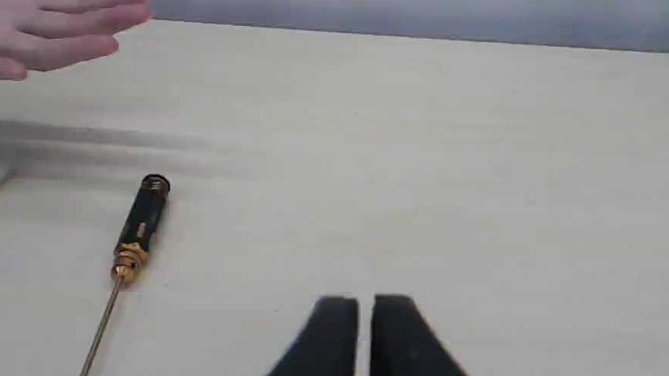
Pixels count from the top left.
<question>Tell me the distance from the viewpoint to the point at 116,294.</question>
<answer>0.36m or so.</answer>
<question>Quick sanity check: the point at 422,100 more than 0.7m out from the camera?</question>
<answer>No</answer>
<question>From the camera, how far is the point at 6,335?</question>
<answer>I'd estimate 0.34m.</answer>
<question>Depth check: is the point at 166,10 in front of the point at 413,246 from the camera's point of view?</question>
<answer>No</answer>
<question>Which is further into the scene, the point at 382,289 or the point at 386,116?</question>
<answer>It would be the point at 386,116.</answer>
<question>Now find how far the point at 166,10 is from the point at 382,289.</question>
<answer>Best guess: 0.46m.</answer>
